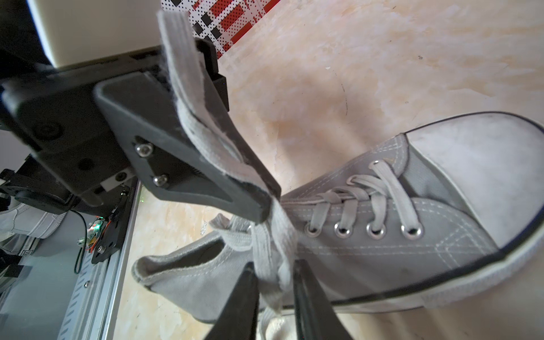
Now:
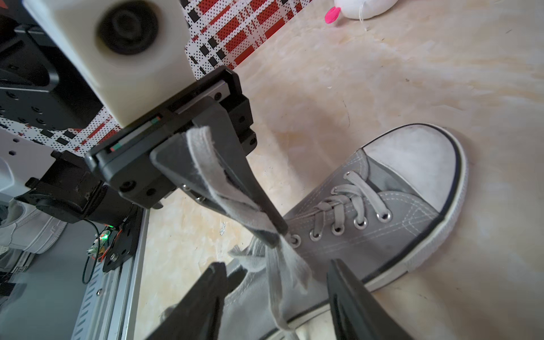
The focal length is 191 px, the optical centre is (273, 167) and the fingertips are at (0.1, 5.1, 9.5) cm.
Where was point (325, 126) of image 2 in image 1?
[320, 115]
